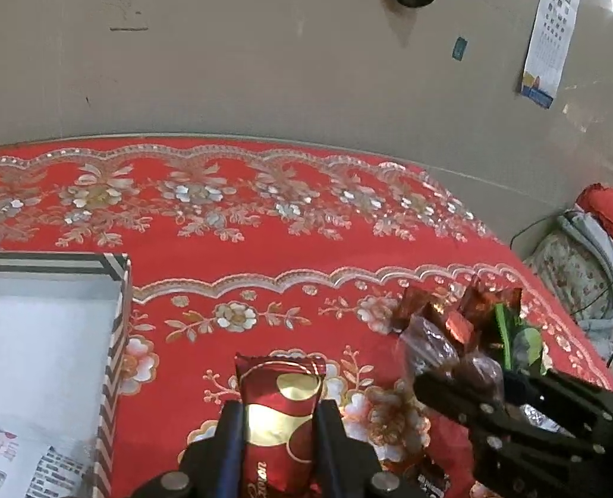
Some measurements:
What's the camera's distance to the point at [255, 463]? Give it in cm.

9.8 cm.

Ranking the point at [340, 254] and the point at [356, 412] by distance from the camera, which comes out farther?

The point at [340, 254].

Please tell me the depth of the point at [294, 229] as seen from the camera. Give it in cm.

34.9 cm.

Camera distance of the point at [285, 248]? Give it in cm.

31.7 cm.

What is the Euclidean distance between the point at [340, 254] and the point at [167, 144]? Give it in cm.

28.7 cm.

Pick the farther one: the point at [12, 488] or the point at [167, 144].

The point at [167, 144].

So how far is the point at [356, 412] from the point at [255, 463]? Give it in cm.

11.5 cm.

